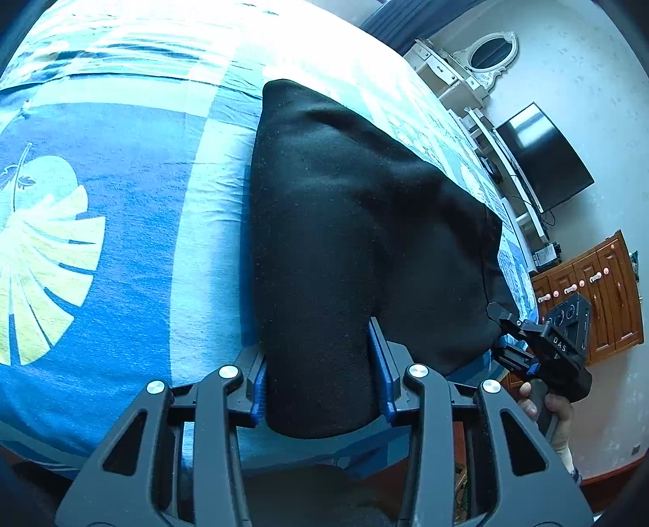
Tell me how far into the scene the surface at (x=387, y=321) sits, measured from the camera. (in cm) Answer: 14.8
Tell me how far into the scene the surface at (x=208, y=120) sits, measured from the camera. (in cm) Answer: 16.0
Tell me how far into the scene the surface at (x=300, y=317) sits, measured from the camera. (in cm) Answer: 9.6
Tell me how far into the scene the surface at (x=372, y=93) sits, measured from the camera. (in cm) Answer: 39.1
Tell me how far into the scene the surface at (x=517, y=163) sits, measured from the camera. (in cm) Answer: 131.7
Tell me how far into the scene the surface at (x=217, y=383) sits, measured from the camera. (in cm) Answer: 6.9
